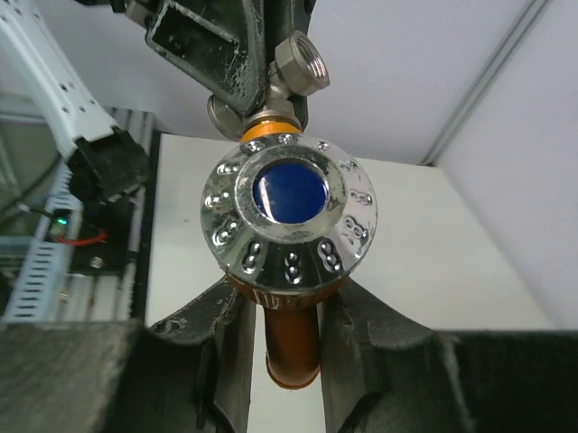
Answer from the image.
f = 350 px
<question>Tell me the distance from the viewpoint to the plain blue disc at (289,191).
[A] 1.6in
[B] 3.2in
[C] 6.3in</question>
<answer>B</answer>
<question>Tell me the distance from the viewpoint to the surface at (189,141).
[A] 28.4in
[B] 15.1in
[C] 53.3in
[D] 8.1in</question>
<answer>A</answer>
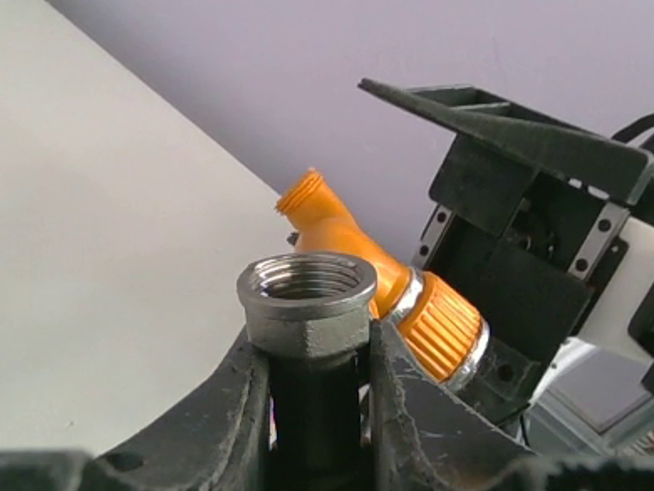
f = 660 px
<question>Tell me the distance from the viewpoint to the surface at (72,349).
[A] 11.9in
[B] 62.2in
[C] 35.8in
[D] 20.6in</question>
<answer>D</answer>
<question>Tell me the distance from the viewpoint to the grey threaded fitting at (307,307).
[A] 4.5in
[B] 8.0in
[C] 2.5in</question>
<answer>A</answer>
